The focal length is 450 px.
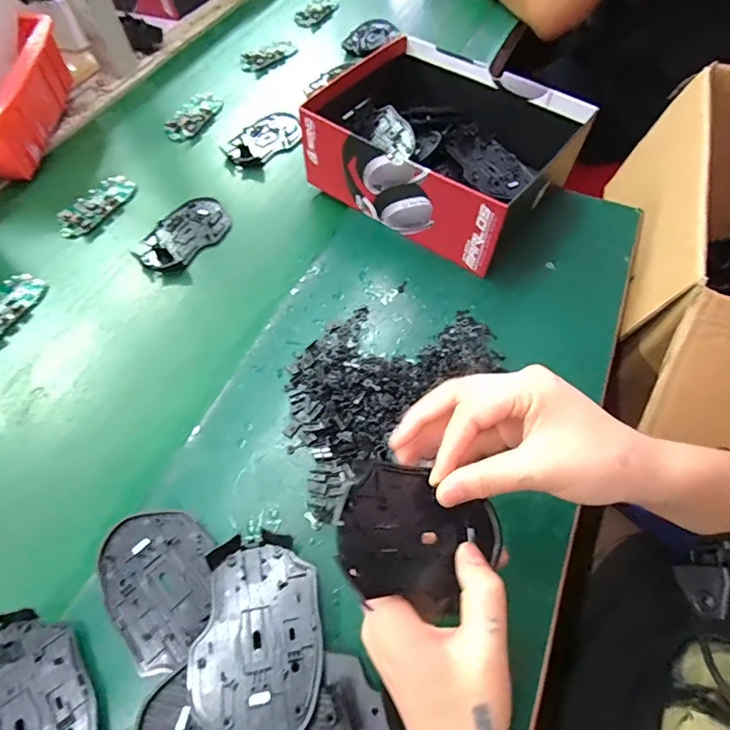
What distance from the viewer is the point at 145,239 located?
19.28 inches

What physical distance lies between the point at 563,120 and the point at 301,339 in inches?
14.20

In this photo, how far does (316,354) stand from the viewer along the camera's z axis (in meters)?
0.402

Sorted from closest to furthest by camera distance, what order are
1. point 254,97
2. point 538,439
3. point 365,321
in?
point 538,439 → point 365,321 → point 254,97

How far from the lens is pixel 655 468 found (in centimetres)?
24.0

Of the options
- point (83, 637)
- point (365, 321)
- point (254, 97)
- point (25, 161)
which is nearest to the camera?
point (83, 637)

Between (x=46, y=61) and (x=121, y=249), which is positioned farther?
(x=46, y=61)

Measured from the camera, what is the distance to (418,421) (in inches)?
11.16

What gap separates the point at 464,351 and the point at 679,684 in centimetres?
30.0

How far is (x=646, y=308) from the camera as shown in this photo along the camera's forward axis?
16.71 inches

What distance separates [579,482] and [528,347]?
0.196m

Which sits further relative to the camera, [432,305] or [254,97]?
[254,97]

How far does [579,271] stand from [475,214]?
0.136 meters

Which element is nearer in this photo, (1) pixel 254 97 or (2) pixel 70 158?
(2) pixel 70 158

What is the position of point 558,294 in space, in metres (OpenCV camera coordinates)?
(0.189, -0.069, 0.444)

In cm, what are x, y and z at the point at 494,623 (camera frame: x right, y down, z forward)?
(6.3, 12.7, 22.3)

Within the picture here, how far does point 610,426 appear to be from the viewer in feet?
0.807

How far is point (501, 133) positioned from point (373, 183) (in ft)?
0.592

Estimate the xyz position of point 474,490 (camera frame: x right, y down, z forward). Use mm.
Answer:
(60, 68, 247)

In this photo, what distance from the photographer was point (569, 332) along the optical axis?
16.52 inches

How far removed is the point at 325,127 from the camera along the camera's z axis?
0.447m

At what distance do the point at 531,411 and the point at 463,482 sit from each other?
0.175 ft

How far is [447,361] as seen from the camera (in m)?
0.397
